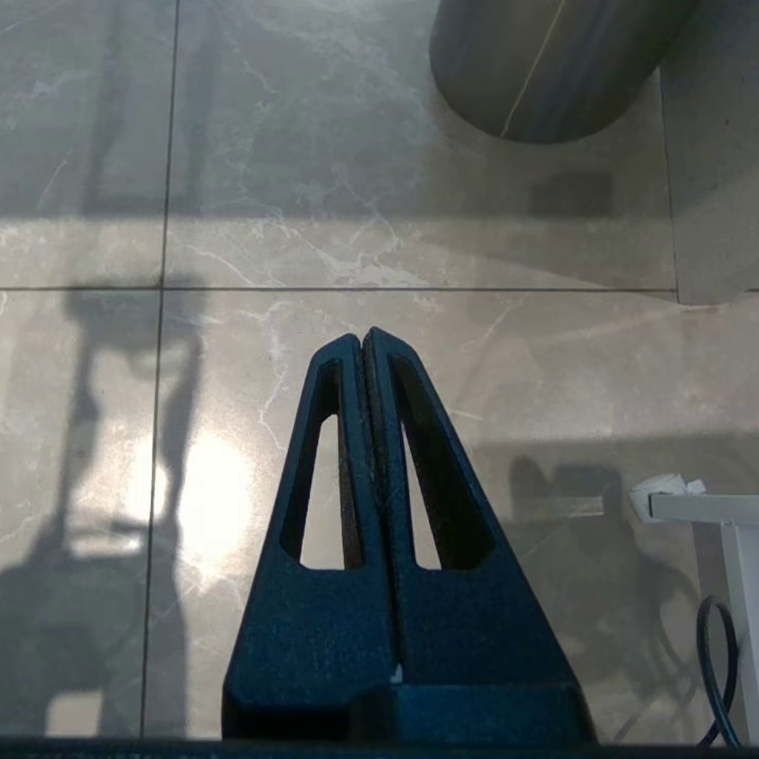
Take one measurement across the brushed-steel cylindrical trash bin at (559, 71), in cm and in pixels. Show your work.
True size ~ 19.6 cm
Opposite edges: (433, 71), (652, 71)
Size in the image = 652 - 433 = 219 px
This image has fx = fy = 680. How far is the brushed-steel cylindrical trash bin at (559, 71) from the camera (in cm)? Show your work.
Distance = focal length * true size / size in the image = 680 * 19.6 / 219 = 60.9 cm
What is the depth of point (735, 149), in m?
0.54
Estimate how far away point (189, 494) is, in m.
0.63
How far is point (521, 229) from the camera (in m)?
0.65
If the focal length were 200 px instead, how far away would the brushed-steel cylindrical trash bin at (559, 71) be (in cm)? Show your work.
Distance = focal length * true size / size in the image = 200 * 19.6 / 219 = 17.9 cm
